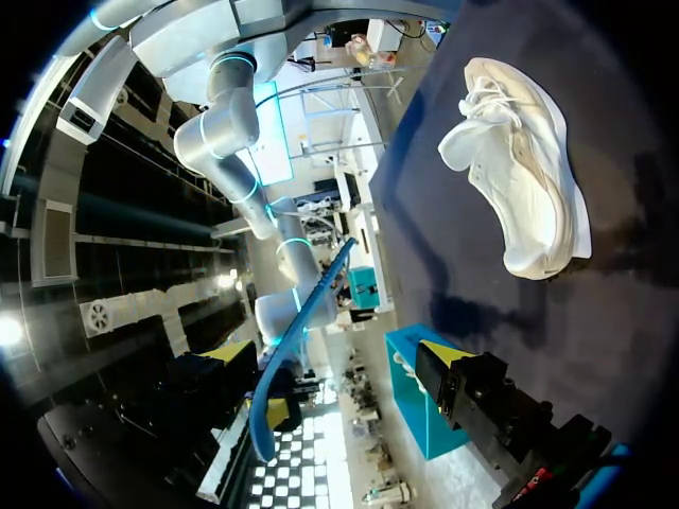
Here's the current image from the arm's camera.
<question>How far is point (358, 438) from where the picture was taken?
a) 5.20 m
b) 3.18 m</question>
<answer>a</answer>
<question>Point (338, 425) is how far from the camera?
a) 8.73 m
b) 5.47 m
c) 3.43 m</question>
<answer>b</answer>
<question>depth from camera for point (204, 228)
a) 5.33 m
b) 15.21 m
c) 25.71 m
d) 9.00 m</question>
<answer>a</answer>
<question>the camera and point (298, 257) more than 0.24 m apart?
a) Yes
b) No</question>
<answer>a</answer>
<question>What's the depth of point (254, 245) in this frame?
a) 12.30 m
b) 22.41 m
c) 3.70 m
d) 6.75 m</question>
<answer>d</answer>
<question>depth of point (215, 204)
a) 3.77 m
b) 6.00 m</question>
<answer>b</answer>
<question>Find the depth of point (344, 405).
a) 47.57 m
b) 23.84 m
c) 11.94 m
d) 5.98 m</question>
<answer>d</answer>
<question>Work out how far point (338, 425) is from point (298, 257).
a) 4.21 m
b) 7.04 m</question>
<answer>b</answer>
